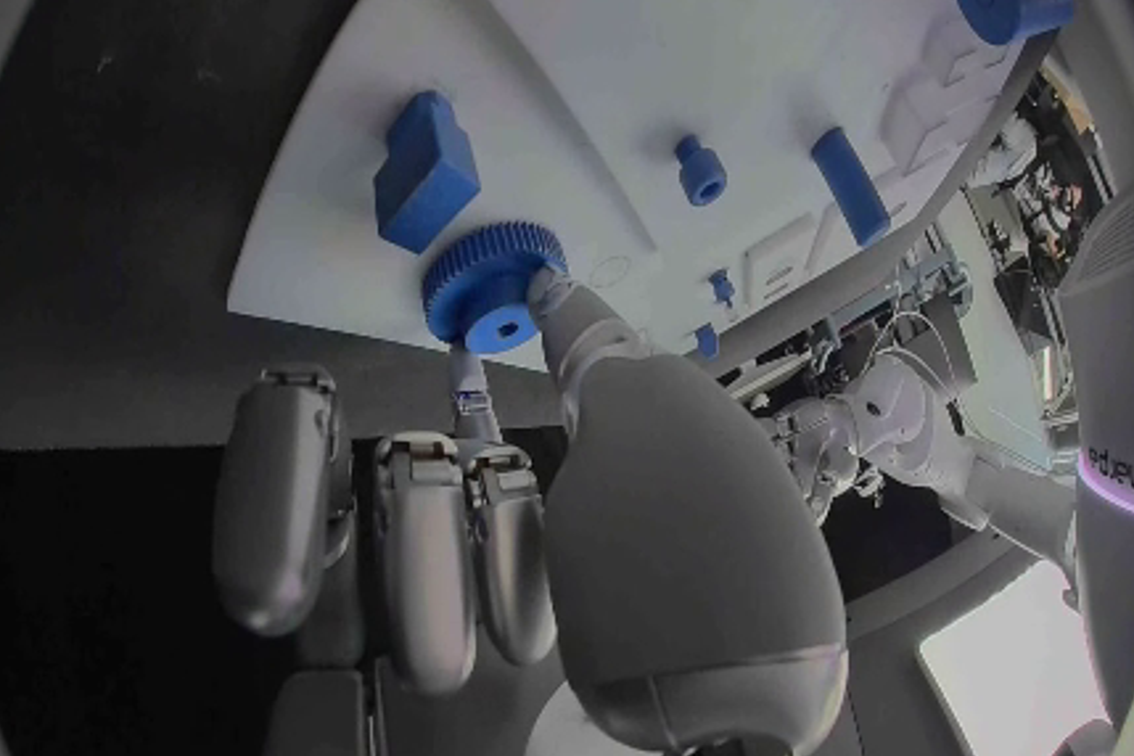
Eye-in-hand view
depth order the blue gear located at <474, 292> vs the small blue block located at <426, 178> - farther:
The blue gear
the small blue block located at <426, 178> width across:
2.3 centimetres
